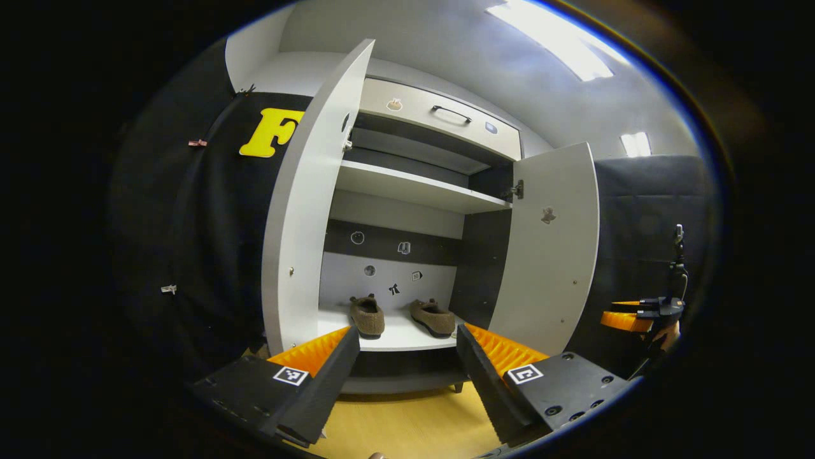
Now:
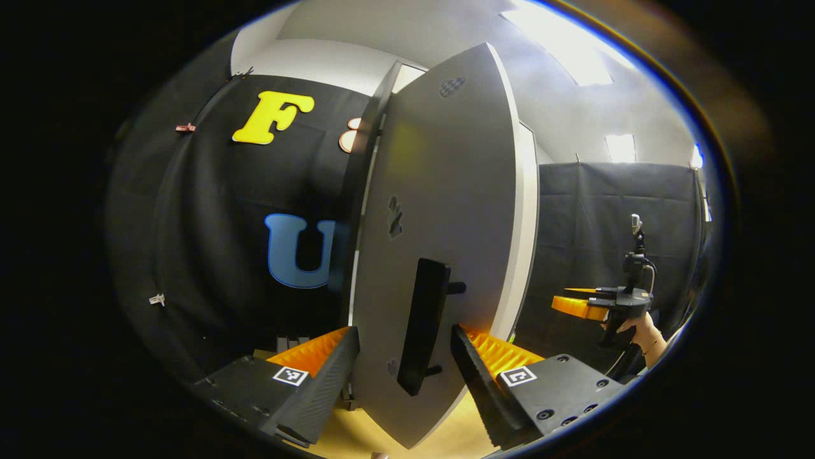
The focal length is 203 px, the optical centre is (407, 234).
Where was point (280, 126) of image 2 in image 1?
[280, 140]
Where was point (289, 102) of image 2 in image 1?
[288, 117]
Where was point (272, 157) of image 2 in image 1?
[274, 169]
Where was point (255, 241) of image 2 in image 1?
[257, 242]
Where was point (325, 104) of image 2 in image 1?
hidden
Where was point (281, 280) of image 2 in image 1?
hidden
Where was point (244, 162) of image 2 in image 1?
[250, 173]
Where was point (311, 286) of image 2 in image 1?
hidden
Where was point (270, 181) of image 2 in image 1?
[273, 190]
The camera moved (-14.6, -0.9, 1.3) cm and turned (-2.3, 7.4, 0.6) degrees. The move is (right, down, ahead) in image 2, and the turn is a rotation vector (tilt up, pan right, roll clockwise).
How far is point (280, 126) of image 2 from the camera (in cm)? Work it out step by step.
In image 1: (280, 140)
Lens distortion: too large to triangulate
Depth by eye ≈ 56.9 cm
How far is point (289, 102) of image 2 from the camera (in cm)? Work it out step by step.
In image 1: (288, 117)
Lens distortion: too large to triangulate
Depth by eye ≈ 56.3 cm
